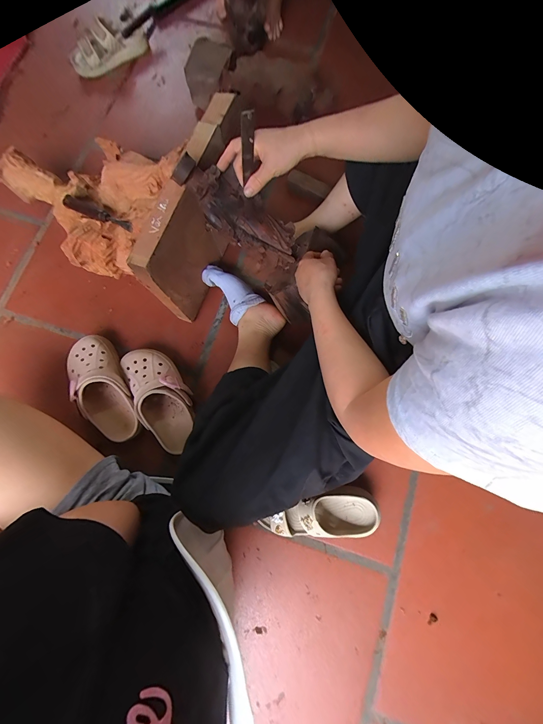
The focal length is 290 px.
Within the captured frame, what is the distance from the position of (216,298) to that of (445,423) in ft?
2.072

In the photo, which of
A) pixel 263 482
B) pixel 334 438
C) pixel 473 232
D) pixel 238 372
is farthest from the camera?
pixel 238 372

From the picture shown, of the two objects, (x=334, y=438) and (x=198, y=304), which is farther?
(x=198, y=304)

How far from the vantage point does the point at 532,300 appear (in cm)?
10.7

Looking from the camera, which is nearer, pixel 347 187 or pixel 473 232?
pixel 473 232

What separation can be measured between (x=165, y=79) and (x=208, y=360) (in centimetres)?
87.6

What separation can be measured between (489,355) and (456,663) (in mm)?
762

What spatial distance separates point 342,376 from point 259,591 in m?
0.510

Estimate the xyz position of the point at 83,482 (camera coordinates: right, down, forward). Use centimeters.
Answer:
(-31.8, 20.3, 49.4)

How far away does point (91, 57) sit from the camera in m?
0.829

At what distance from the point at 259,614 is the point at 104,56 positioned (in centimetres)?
147.0

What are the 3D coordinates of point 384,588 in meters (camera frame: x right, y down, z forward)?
(0.225, 0.451, 0.582)

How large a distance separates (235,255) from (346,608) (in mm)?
812

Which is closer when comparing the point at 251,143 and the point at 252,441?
the point at 252,441

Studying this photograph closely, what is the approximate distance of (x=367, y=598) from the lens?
1.895 ft

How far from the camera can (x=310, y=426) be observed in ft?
1.293

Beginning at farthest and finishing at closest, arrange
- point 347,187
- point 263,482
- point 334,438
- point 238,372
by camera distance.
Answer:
point 347,187, point 238,372, point 334,438, point 263,482

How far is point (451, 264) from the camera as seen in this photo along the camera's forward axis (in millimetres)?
164

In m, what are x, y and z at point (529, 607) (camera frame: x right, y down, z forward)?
(0.509, 0.484, 0.576)

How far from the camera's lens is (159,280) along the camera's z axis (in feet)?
1.711

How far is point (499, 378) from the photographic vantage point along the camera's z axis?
122 millimetres

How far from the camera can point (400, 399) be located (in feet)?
0.702

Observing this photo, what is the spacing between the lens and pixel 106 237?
0.582m
